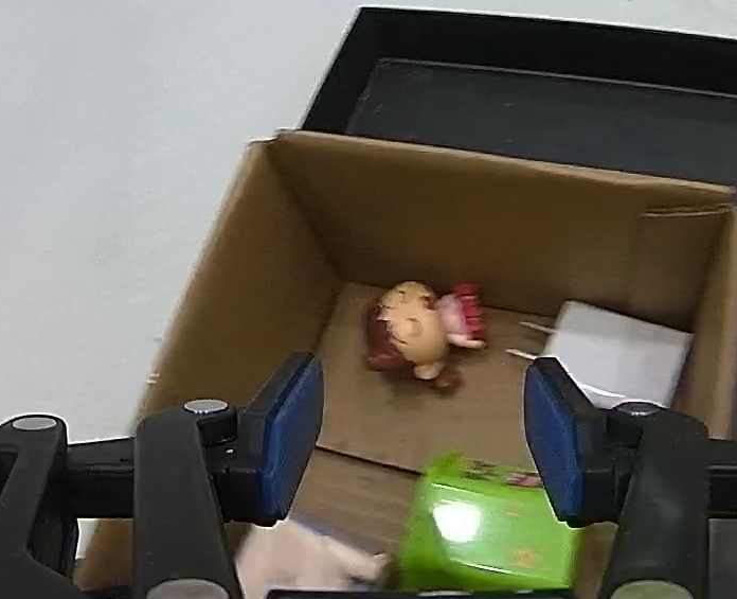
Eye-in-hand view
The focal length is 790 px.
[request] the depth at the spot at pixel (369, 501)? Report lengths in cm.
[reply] 28.8
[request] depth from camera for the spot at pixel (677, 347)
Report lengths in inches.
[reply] 10.2
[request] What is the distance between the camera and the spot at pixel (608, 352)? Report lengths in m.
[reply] 0.267
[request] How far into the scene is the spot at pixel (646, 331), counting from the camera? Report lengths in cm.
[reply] 26.6
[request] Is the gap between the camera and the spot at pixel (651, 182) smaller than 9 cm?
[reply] Nope
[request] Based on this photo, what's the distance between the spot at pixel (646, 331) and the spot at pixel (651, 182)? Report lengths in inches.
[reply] 2.8
